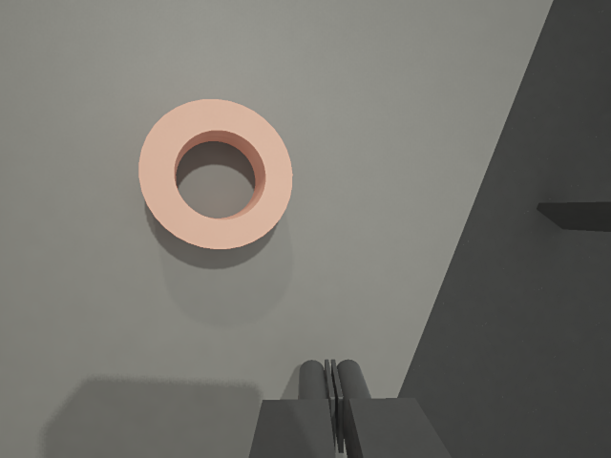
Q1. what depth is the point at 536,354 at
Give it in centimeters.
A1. 169.0 cm

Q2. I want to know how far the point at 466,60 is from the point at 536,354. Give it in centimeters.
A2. 207.6 cm

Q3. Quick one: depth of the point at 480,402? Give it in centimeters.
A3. 155.5 cm

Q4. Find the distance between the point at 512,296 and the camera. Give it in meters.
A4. 1.591 m

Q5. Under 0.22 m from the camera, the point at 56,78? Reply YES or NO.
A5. YES

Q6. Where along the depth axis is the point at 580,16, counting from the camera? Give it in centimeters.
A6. 165.2 cm

